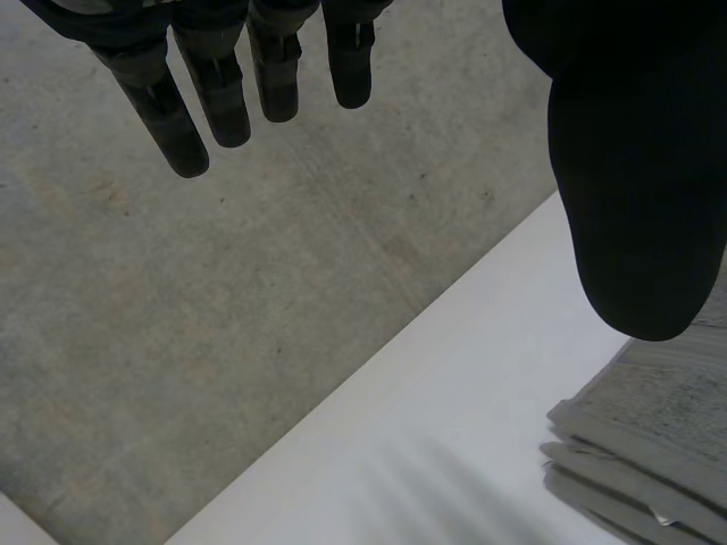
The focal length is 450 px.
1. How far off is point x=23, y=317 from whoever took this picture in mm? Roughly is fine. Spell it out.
Five hundred fifty-three millimetres.
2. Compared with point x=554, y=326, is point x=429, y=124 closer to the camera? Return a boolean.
False
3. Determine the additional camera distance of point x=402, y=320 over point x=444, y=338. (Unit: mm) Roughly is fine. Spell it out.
One hundred forty millimetres.
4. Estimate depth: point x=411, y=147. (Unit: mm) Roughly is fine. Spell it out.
Seven hundred ten millimetres.
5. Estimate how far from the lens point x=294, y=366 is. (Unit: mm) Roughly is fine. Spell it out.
Six hundred fifty-five millimetres.
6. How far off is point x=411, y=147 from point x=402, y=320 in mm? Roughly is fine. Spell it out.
Two hundred seventy-seven millimetres.
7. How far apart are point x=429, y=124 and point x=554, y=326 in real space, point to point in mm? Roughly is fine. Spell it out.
Four hundred twenty-four millimetres.
